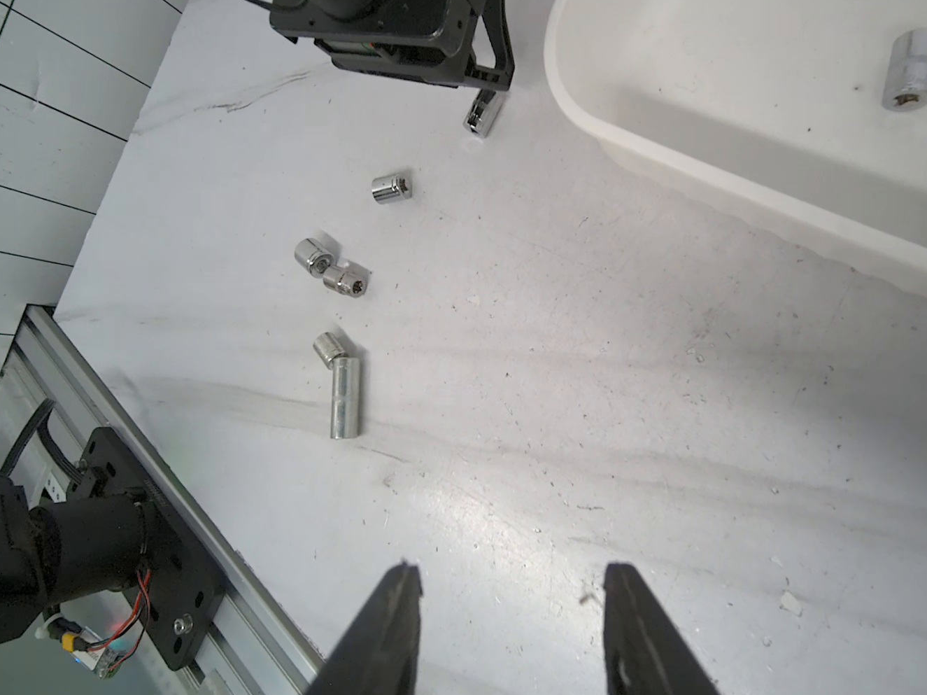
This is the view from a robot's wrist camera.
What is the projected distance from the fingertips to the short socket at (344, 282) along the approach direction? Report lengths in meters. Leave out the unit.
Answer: 0.229
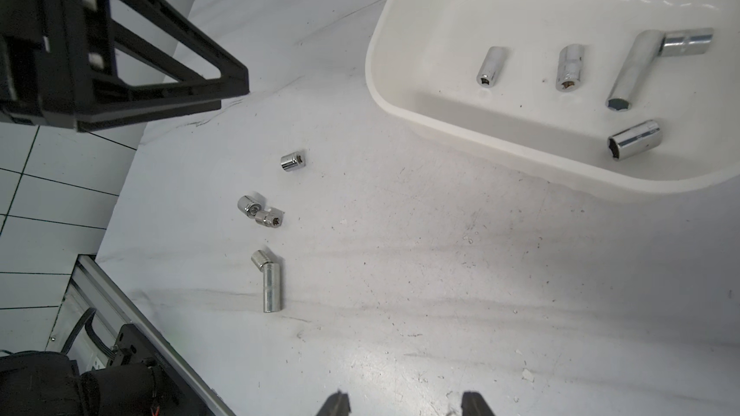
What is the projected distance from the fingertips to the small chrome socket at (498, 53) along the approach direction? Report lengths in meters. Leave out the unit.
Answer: 0.234
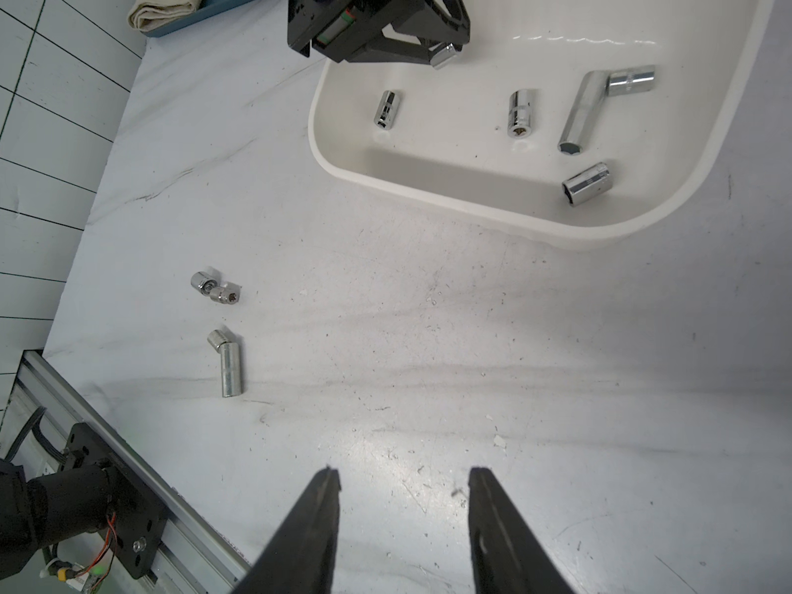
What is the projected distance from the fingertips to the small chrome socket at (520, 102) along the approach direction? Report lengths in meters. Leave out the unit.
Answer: 0.214
